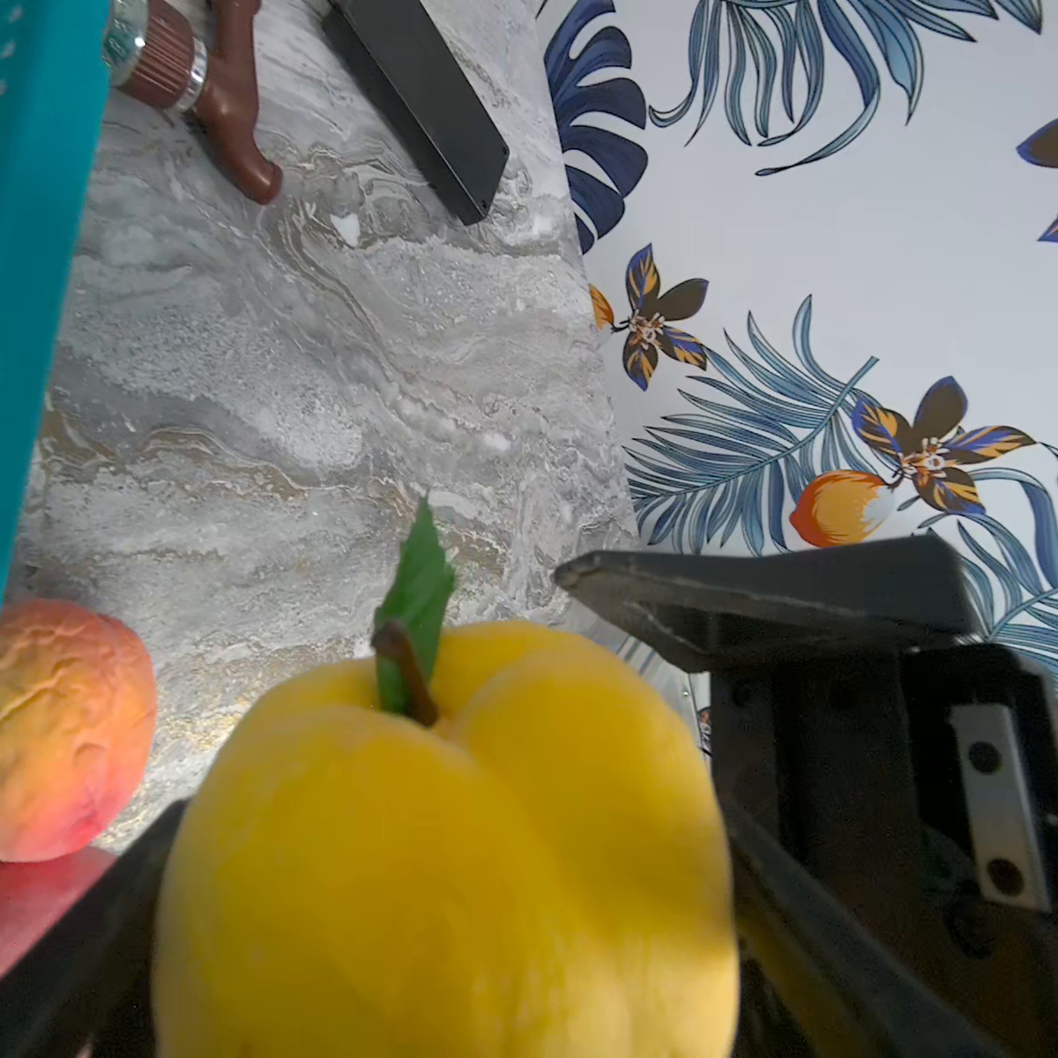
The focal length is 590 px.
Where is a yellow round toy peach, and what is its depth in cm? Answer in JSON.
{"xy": [448, 871], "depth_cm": 5.9}
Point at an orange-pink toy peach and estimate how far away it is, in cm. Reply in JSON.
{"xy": [44, 733], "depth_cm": 17.0}
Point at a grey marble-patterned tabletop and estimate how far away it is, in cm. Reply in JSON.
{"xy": [264, 393], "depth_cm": 30.1}
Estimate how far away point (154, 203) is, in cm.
26.1
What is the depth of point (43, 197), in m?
0.143
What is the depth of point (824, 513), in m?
0.580
